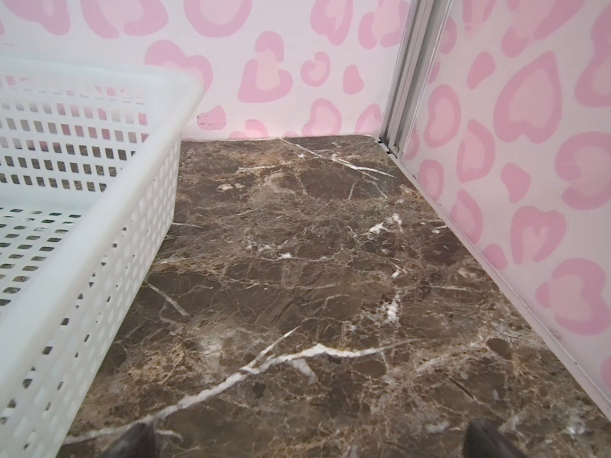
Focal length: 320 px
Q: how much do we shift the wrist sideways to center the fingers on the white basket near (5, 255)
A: left 9.0 inches
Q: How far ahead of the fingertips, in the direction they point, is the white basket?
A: approx. 6.1 inches
